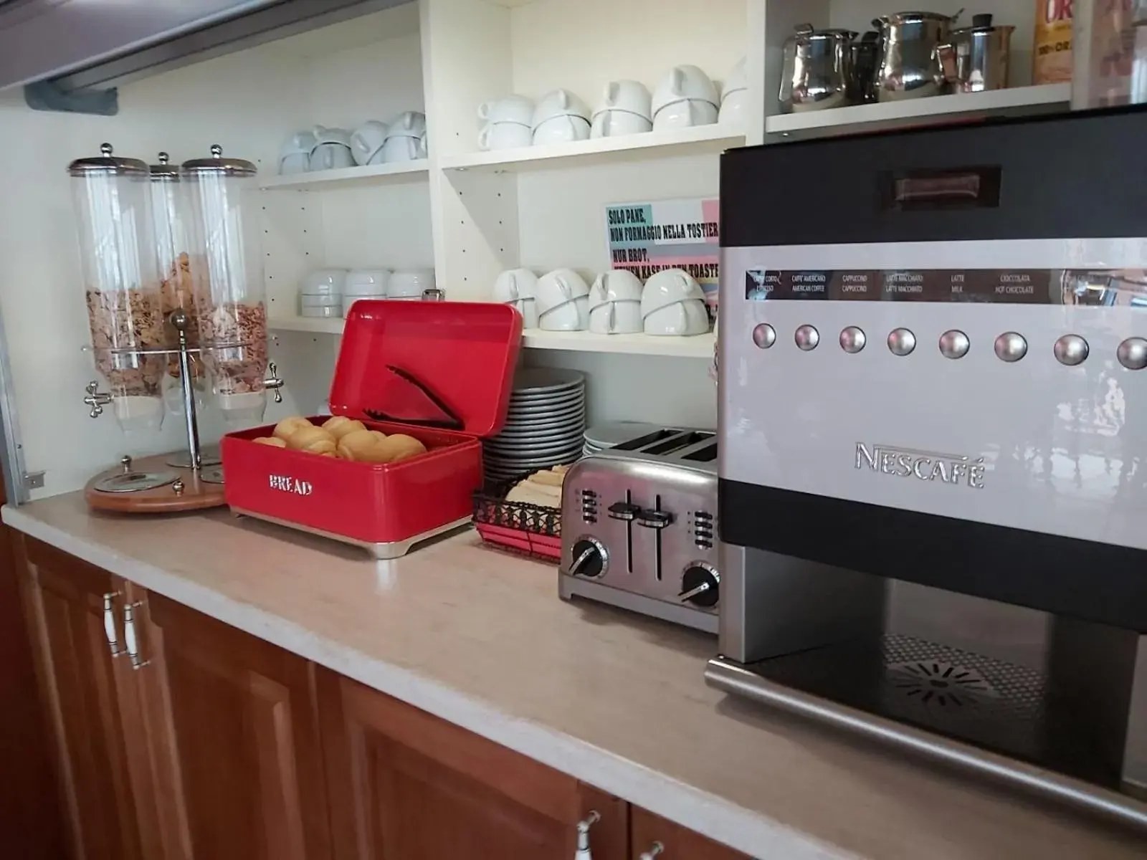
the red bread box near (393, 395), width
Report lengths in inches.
Something like 12.6 inches.
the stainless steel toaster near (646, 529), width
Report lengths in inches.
Something like 9.0 inches.
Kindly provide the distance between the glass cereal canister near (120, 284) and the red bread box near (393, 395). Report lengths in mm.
About 483 millimetres, straight-line.
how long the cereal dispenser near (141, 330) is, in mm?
It comes to about 622 millimetres.
